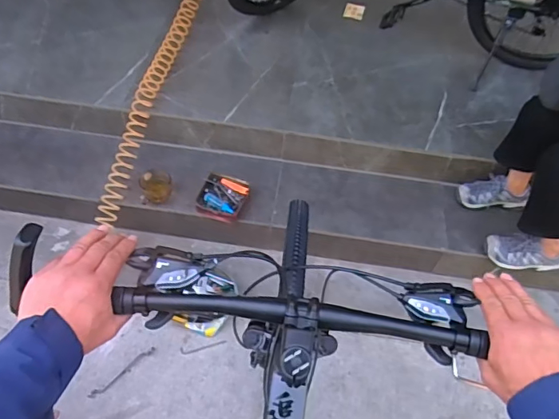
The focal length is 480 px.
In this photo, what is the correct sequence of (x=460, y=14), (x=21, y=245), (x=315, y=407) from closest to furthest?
(x=21, y=245), (x=315, y=407), (x=460, y=14)

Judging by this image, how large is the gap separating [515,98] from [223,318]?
1.41 m

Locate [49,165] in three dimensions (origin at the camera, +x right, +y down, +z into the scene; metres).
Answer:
(-0.810, -0.154, 1.682)

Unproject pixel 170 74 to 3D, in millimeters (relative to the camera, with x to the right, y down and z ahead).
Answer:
(-396, -488, 1730)

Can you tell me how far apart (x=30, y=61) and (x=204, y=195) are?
0.83 meters

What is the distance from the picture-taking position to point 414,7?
175.5 centimetres

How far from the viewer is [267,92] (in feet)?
5.65

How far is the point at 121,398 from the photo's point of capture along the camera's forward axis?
54.62 inches

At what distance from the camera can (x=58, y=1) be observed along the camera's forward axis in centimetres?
193.7

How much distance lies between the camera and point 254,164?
174.6 cm

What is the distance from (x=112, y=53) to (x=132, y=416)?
125.3cm

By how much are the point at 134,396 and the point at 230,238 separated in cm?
57.4

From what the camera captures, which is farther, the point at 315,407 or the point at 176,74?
the point at 176,74

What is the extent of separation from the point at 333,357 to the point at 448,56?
1.21 m

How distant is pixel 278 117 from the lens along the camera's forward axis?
170.0 cm

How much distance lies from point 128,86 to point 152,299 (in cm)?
134.4

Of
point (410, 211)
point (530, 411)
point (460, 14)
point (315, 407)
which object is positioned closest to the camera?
point (530, 411)

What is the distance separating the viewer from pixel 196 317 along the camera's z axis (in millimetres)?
1506

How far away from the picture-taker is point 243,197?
1.63 metres

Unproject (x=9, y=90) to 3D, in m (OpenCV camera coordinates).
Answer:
(-0.987, -0.433, 1.740)

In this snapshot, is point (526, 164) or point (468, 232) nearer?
point (526, 164)

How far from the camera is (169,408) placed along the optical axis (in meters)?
1.38

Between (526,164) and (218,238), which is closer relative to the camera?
(526,164)
